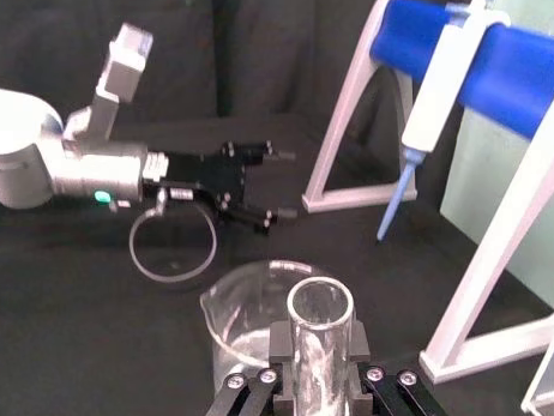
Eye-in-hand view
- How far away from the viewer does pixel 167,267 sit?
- 51.1 centimetres.
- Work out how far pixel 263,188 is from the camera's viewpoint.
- 67.0 centimetres.
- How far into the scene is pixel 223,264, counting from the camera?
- 52.0 centimetres.
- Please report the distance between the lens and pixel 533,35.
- 34.1 centimetres.
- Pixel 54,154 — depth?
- 42.1 centimetres.
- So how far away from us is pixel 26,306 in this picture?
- 45.3 centimetres.
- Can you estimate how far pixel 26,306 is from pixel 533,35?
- 49.5 centimetres.
